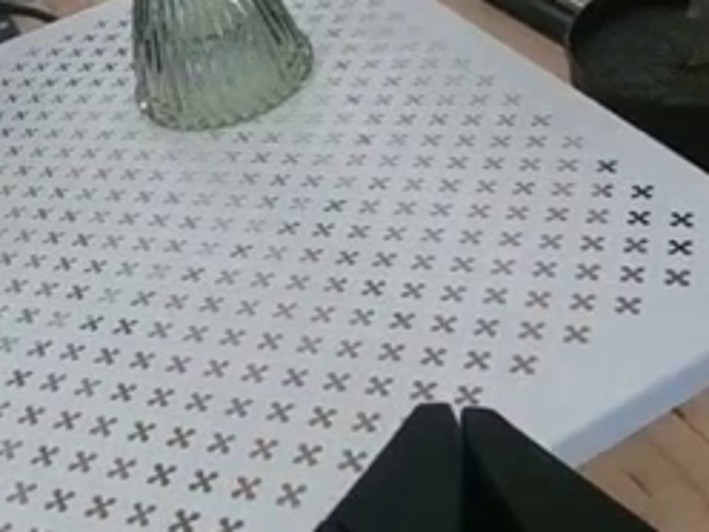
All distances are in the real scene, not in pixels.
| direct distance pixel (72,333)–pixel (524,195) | 14 cm |
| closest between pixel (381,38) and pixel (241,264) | pixel (241,264) |
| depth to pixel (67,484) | 22 cm |
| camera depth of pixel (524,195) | 27 cm |
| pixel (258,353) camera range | 25 cm |
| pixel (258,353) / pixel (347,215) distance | 6 cm |
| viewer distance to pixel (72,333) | 27 cm |
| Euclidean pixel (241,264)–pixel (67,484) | 8 cm |
